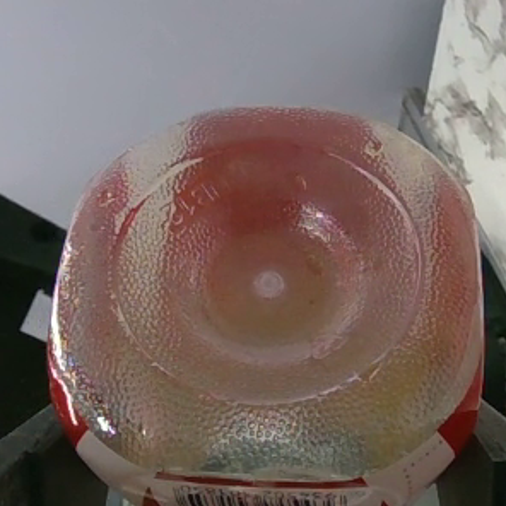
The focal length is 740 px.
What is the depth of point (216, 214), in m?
0.11
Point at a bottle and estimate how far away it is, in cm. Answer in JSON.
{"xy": [267, 323], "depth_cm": 10.8}
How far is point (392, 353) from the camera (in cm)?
10.2
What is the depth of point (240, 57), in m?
0.63
